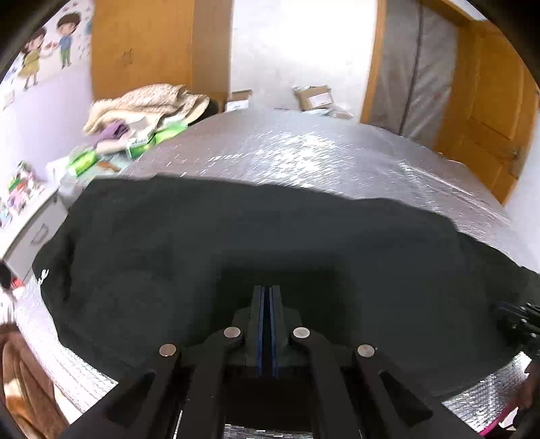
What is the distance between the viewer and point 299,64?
100.6cm

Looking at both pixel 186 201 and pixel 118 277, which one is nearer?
pixel 118 277

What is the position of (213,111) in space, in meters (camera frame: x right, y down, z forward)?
(-0.230, -0.533, 0.744)

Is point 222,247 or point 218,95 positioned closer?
point 222,247

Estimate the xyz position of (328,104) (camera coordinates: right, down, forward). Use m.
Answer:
(0.375, -0.814, 1.049)

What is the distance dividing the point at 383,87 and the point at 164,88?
155.3 centimetres

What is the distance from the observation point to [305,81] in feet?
3.561

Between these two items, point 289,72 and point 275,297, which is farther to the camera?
point 289,72

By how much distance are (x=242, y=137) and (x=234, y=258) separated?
0.905 feet

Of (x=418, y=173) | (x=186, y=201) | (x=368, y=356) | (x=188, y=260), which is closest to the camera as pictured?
(x=368, y=356)

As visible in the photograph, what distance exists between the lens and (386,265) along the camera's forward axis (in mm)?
135

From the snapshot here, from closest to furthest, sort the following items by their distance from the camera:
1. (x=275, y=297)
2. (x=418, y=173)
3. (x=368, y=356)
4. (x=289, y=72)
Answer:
(x=368, y=356)
(x=275, y=297)
(x=418, y=173)
(x=289, y=72)

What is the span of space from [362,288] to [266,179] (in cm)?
16.0

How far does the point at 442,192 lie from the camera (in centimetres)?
26.9

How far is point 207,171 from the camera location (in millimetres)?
243

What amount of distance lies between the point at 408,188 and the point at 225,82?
139.9 centimetres

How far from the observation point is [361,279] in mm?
129

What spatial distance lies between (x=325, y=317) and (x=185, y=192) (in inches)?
5.91

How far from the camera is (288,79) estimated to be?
1.100 meters

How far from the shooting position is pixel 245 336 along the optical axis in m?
0.076

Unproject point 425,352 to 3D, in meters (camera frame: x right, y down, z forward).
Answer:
(0.107, 0.078, 0.093)

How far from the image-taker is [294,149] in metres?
0.303

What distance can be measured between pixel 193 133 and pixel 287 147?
0.201 m
